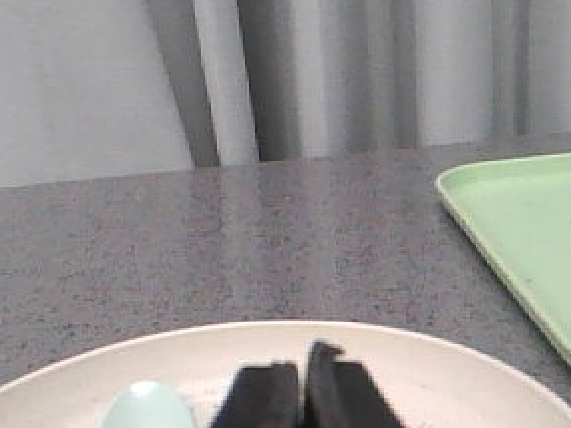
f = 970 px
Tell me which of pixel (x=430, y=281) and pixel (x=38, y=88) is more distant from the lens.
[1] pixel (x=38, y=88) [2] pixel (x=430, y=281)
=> 1
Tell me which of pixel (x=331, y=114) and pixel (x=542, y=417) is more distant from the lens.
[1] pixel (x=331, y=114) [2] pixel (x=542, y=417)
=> 1
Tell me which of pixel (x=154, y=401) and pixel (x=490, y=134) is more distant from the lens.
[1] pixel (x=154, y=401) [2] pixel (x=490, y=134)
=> 2
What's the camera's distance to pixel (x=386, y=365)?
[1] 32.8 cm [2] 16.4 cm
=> 1
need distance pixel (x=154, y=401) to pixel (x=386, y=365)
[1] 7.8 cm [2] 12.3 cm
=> 1
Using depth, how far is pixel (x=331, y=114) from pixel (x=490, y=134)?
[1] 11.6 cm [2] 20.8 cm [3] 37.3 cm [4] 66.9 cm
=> 1
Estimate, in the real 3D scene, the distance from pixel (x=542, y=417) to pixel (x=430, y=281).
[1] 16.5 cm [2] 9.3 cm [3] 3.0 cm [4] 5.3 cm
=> 1
